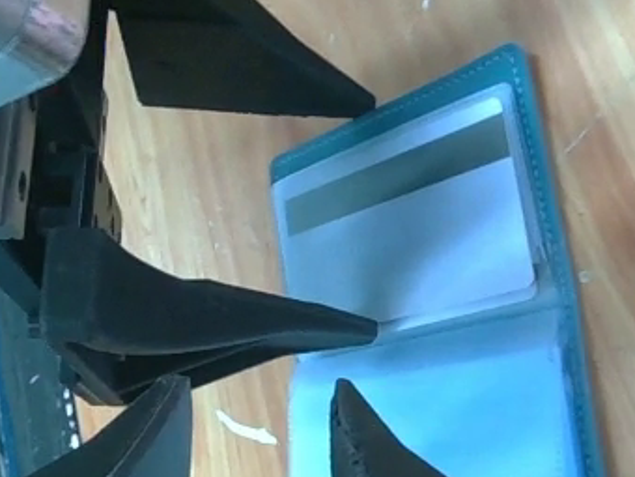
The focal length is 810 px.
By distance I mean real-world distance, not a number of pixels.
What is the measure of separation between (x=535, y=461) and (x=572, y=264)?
54mm

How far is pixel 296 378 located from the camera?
0.270 meters

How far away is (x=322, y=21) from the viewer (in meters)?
0.296

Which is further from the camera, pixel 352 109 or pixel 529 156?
pixel 352 109

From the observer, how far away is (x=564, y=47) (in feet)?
0.754

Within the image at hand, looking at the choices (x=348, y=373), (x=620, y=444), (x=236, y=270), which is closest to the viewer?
(x=620, y=444)

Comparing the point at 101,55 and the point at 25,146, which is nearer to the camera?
the point at 25,146

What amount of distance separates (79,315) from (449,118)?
0.132 m

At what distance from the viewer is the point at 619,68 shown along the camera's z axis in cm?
21.9

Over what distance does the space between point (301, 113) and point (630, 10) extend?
0.100 m

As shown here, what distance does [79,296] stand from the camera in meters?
0.148

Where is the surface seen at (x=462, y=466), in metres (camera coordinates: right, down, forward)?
(0.040, 0.063, 0.218)

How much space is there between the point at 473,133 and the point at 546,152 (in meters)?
0.021

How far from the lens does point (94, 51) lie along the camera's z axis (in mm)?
201

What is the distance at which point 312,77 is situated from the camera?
24.4 cm

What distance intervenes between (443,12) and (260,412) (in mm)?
151

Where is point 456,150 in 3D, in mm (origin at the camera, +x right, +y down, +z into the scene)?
(40, -25, 235)

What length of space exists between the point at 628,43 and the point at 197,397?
0.653ft

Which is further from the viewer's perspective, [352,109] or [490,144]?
[352,109]

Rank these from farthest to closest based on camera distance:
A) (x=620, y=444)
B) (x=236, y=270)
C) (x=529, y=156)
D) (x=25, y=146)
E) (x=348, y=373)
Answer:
1. (x=236, y=270)
2. (x=348, y=373)
3. (x=529, y=156)
4. (x=620, y=444)
5. (x=25, y=146)

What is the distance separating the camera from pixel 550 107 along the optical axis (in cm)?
23.1

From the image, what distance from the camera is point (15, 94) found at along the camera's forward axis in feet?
0.392

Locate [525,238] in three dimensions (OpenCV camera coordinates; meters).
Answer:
(0.056, 0.000, 0.218)
